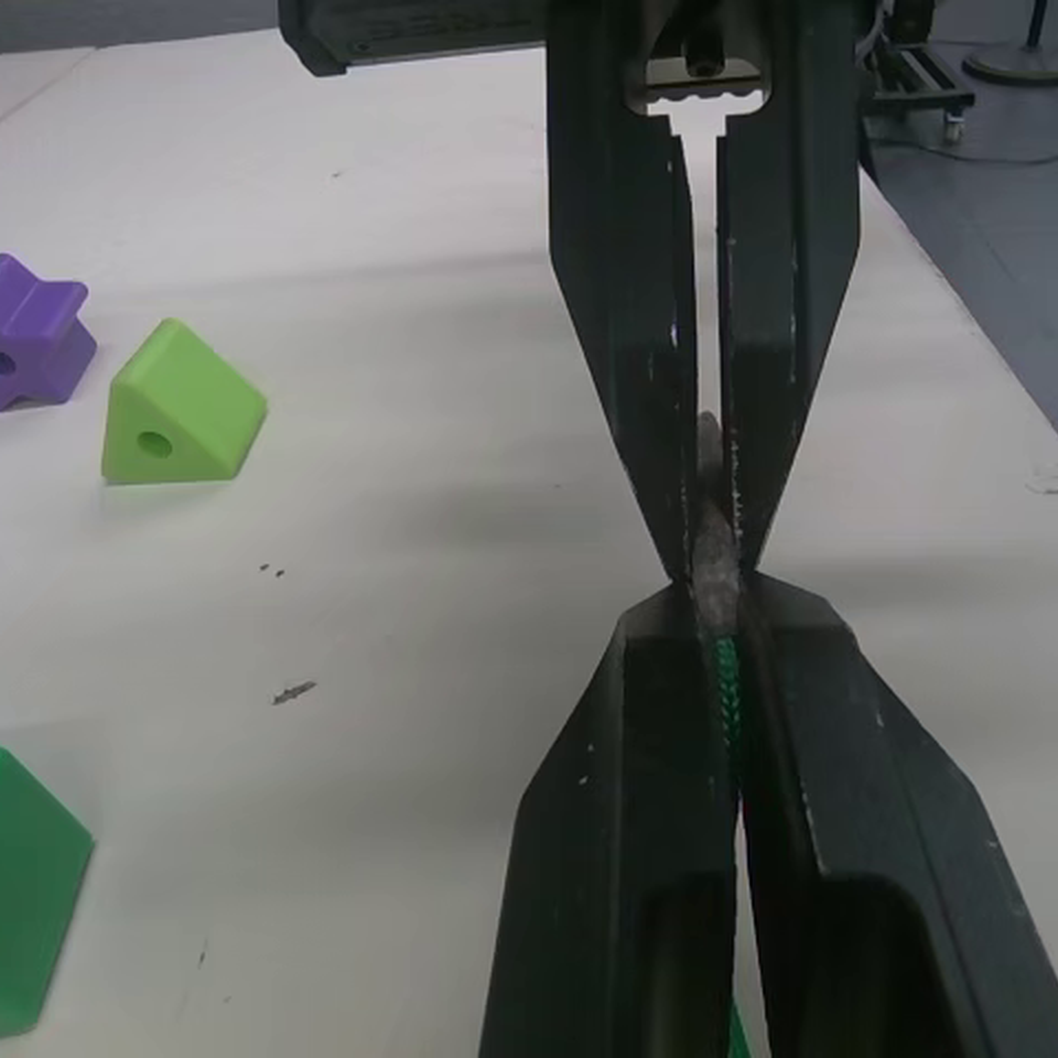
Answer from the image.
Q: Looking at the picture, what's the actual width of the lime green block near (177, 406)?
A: 37 millimeters
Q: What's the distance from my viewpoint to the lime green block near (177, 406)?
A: 198 millimeters
